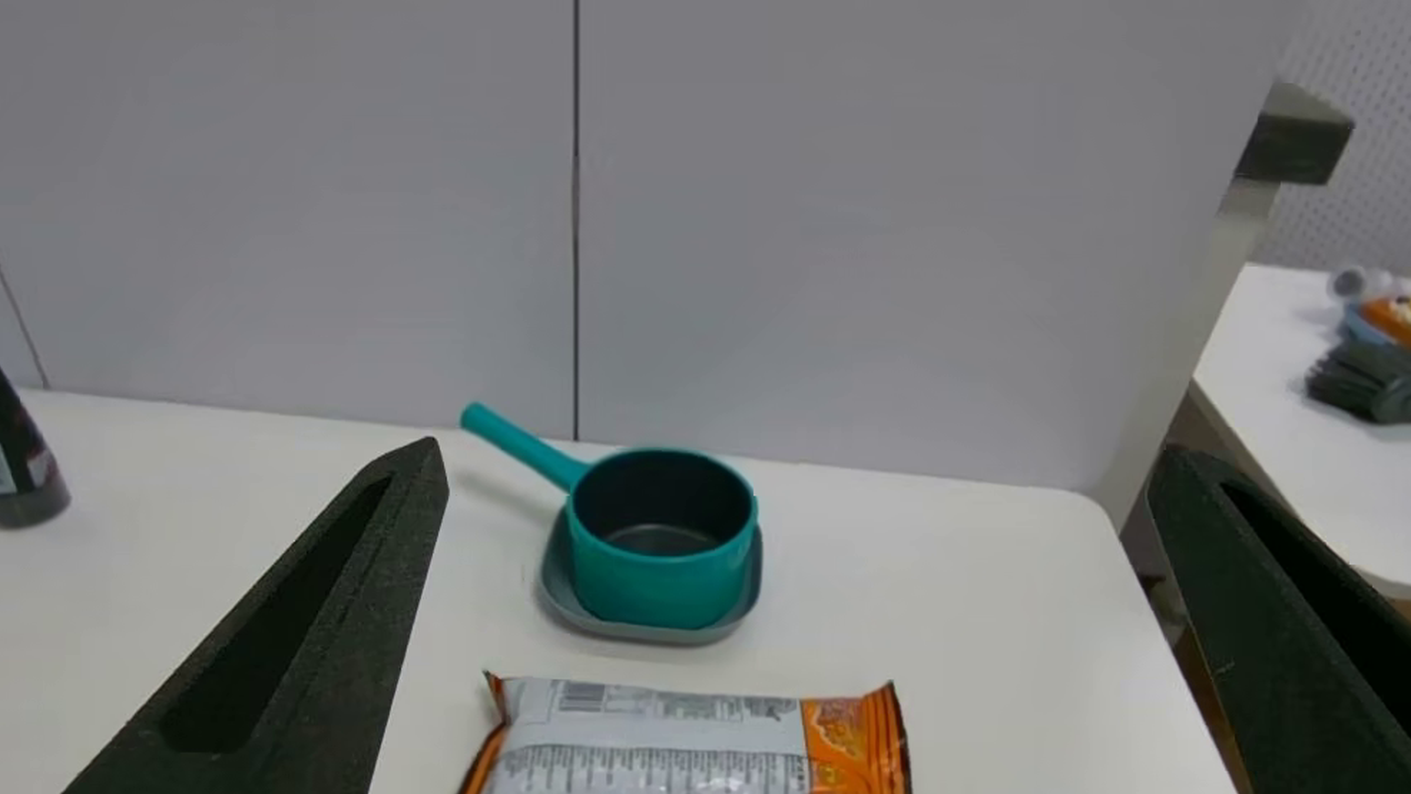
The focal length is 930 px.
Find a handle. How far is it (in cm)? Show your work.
Location: (482, 419)
Opposite edges: (462, 412), (578, 479)
Apparent size = √((578 - 462)² + (479 - 412)²) = 134 px
Physical size ≈ 8.4 cm
Distance from the camera = focal length · physical size / apparent size = 930 · 8.4 / 134 = 58.3 cm
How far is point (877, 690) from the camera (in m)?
0.500
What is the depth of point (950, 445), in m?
0.690
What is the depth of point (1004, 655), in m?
0.568
